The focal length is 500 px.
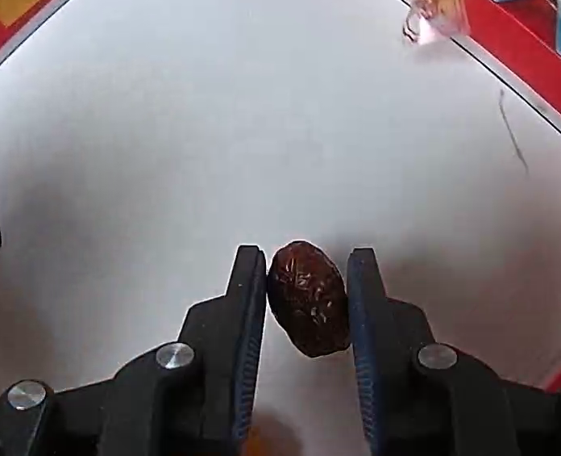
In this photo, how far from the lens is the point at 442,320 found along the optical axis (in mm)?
151

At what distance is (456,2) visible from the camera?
0.473ft

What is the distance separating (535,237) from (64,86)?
0.195 metres

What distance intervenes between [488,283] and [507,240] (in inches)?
0.62

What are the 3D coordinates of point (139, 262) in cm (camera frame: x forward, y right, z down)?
(17.1, -4.9, 1.3)

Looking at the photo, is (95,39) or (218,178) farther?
(95,39)

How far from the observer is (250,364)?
93mm

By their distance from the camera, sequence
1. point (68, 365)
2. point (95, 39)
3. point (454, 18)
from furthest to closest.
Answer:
1. point (95, 39)
2. point (68, 365)
3. point (454, 18)

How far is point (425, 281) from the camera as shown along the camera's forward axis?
15.4 cm

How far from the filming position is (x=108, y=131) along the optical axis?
185 mm

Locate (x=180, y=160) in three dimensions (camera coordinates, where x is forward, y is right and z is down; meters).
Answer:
(0.177, -0.036, -0.024)

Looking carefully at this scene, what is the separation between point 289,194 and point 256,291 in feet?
0.214

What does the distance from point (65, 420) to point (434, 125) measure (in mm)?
144

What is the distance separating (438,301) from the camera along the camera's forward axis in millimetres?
152

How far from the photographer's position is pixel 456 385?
0.075 meters

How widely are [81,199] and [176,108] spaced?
2.03 inches

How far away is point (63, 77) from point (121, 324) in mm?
110

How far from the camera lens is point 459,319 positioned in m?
0.150

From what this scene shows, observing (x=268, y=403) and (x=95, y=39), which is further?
(x=95, y=39)

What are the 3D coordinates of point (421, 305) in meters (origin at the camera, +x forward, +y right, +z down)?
(0.153, 0.044, 0.026)

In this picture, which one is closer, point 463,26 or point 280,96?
point 463,26

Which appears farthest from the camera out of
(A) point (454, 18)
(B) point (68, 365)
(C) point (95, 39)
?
(C) point (95, 39)

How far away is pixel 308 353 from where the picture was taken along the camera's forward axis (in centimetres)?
12.9
